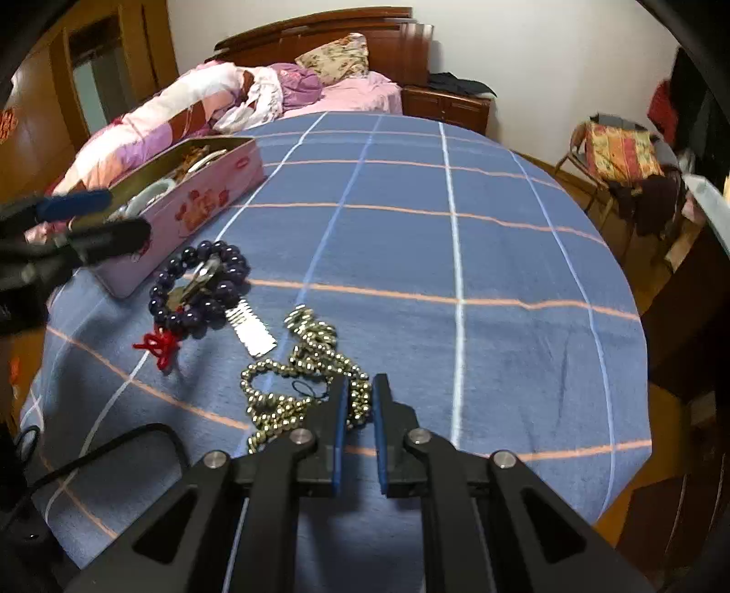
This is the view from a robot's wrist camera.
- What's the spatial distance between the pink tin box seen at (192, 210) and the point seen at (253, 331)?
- About 14.0 cm apart.
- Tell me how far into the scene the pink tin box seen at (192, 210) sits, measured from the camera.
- The pink tin box seen at (192, 210) sits about 20.2 cm away.
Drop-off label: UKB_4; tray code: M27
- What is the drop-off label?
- UKB_4
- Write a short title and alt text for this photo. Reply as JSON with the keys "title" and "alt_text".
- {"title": "Beads on a Checked Tablecloth", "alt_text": "A gripper reaches over a blue tablecloth with white and orange lines, where strings of beads lie near an open pink box, with a bed in the background."}
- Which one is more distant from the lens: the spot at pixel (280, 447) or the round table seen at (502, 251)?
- The round table seen at (502, 251) is further away.
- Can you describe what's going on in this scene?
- A gripper with dark arms and blue-edged tips is held over a table covered in a blue cloth with white and orange lines. On the cloth are a dark bead bracelet, a pile of shiny metallic-looking beads and an open pink box with things in it. Behind the table there is a bed with a wooden headboard, and a chair with a patterned cushion stands to the right.
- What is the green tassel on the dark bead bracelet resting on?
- The tassel on the dark bead bracelet is red, not green, and it rests on the blue tablecloth.
